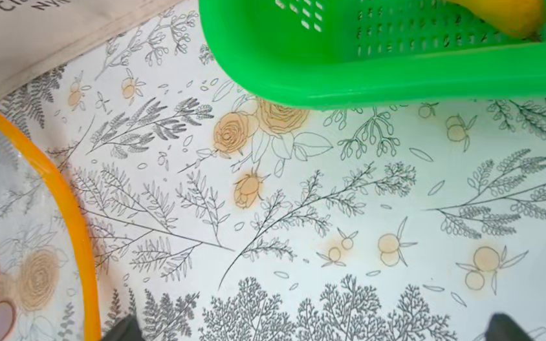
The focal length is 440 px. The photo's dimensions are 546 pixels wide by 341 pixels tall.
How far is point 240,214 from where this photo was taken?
27.7 centimetres

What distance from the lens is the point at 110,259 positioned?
31.6 centimetres

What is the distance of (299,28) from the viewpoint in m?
0.237

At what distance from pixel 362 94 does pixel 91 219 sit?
9.58 inches

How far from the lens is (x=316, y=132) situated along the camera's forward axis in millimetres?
264

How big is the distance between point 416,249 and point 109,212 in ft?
0.698

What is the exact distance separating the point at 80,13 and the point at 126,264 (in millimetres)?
192

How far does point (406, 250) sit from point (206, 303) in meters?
0.122

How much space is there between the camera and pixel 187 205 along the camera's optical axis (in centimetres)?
29.6

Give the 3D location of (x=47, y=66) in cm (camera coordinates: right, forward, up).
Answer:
(-19.8, 39.3, 8.9)

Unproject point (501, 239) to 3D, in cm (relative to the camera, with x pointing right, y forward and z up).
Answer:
(11.0, 20.9, -3.0)

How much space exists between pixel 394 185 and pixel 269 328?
100mm

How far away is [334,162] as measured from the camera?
255mm

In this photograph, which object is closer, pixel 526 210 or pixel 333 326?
pixel 526 210

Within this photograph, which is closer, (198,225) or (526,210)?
(526,210)

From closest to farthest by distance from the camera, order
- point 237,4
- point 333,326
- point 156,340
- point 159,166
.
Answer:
point 237,4, point 333,326, point 156,340, point 159,166

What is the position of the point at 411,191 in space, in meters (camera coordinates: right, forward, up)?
(0.075, 0.232, -0.009)

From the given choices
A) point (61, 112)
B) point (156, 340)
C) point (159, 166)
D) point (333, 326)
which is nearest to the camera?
point (333, 326)

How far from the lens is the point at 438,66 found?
144 millimetres

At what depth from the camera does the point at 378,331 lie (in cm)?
22.8

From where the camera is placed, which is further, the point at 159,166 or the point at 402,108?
the point at 159,166

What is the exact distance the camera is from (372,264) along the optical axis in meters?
0.235

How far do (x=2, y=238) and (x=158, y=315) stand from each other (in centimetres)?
16.3
